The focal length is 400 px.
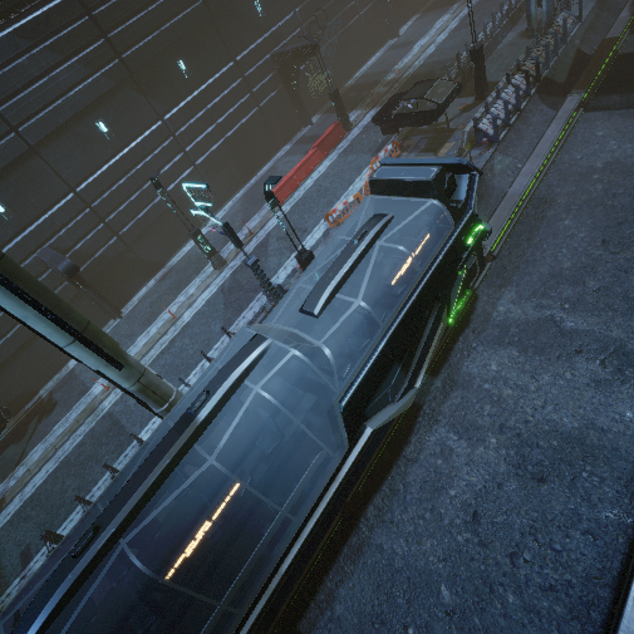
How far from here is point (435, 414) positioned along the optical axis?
12.3 m

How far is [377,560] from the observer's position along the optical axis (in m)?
10.5

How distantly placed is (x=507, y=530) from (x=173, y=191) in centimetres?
2165

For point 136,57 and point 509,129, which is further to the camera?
point 136,57

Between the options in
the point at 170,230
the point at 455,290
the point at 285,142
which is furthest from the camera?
the point at 285,142

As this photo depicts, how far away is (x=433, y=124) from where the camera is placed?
68.3ft

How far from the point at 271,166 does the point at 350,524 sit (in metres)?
21.7

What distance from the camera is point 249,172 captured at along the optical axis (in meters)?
25.9

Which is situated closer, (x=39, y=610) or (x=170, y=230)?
(x=39, y=610)

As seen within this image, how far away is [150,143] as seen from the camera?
20831 millimetres

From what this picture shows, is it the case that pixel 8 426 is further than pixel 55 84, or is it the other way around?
pixel 8 426

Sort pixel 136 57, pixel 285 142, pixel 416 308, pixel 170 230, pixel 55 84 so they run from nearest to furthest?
pixel 416 308 < pixel 55 84 < pixel 136 57 < pixel 170 230 < pixel 285 142

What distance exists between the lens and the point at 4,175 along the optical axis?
56.0ft

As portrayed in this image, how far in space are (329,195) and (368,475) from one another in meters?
14.0

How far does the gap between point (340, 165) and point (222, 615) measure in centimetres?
2040

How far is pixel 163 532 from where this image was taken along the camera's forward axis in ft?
27.6

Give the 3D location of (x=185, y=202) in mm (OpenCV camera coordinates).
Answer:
(-7776, -6757, 23303)

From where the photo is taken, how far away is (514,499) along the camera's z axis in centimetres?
1016

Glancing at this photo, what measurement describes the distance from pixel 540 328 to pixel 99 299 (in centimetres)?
1974

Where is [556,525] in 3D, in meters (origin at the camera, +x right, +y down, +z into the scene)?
(5.51, 4.78, 9.51)

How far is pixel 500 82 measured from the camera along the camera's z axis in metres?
19.1

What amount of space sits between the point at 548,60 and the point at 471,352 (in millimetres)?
16144

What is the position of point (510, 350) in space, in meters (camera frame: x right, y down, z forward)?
(5.97, 1.03, 12.59)
